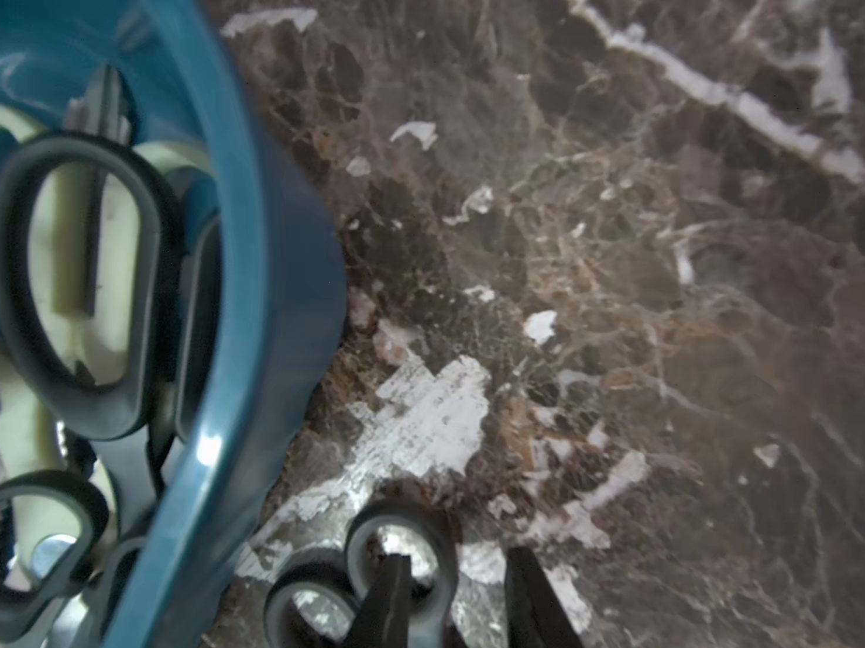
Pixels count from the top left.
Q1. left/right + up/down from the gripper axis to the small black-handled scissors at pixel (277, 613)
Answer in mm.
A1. 54 to the left; 34 down

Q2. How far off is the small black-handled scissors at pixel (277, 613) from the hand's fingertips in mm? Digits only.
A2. 65

